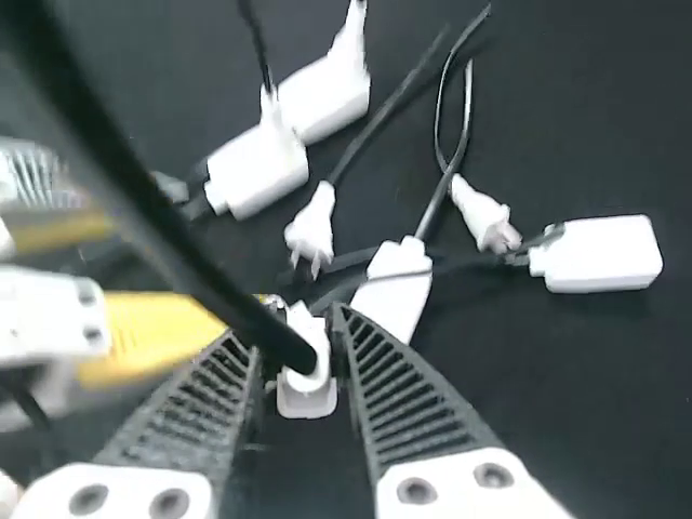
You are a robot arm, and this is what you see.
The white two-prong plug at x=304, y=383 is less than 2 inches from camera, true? no
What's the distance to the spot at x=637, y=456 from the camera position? 8.3 inches or so.
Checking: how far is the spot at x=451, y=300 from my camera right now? I'd say 9.3 inches.
